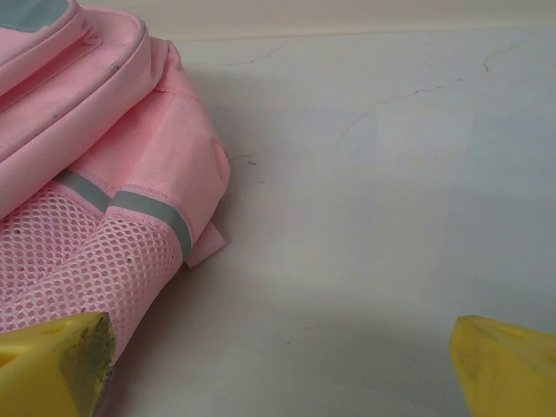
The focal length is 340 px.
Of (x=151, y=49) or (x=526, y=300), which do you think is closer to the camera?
(x=526, y=300)

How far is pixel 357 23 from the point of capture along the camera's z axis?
407 millimetres

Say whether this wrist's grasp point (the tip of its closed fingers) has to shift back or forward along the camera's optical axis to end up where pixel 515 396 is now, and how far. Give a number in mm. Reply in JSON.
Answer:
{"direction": "back", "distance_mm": 24}

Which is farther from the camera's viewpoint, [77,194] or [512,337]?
[77,194]

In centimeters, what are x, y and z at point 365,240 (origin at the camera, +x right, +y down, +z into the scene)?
(5.1, 1.8, 19.7)

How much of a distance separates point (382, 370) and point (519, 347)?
89 millimetres

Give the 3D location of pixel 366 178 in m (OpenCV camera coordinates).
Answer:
(0.060, -0.020, 0.229)

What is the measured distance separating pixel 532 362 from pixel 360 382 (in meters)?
0.095

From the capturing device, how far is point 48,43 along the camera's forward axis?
174 millimetres

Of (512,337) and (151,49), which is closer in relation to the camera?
(512,337)

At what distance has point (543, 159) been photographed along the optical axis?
212 mm

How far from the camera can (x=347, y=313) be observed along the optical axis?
0.170m

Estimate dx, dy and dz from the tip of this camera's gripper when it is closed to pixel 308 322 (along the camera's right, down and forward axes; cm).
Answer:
(1.5, 2.3, 7.7)

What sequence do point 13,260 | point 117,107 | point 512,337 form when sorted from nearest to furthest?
point 512,337
point 13,260
point 117,107

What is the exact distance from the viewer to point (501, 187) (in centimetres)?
20.4

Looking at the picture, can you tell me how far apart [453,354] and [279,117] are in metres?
0.243

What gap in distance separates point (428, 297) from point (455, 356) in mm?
80

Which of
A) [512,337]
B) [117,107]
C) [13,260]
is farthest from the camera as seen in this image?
[117,107]

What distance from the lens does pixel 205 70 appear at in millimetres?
394

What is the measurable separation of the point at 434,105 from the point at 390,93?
0.040m

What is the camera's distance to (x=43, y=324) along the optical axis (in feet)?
0.269

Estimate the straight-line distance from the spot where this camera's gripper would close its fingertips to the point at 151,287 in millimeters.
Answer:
80

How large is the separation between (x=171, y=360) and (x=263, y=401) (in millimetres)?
52

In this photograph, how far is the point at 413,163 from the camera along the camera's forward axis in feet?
0.756

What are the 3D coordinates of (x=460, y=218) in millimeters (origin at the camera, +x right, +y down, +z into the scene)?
(105, 6, 195)

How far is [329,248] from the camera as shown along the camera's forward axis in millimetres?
198

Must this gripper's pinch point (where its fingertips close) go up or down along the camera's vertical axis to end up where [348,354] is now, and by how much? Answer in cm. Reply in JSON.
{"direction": "down", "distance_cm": 3.4}
